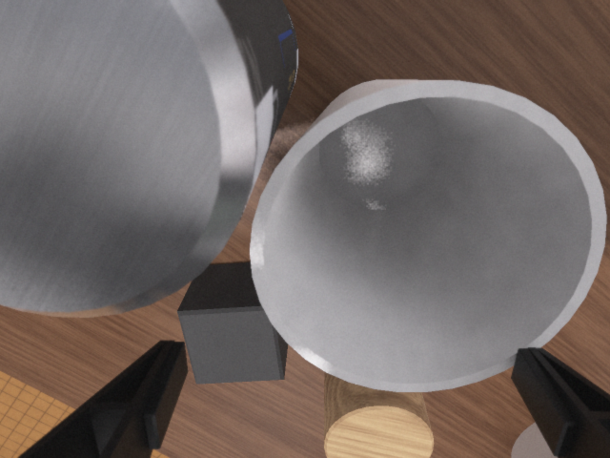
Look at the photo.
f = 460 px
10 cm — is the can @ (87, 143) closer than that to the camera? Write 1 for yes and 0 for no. 1
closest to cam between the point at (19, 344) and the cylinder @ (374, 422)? cylinder @ (374, 422)
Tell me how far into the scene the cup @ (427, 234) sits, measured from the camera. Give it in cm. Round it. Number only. 17
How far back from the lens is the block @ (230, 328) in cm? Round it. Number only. 18
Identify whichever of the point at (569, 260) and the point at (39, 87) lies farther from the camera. point at (569, 260)
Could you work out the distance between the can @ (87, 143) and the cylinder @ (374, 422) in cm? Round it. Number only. 15
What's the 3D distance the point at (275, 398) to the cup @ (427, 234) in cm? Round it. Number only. 13
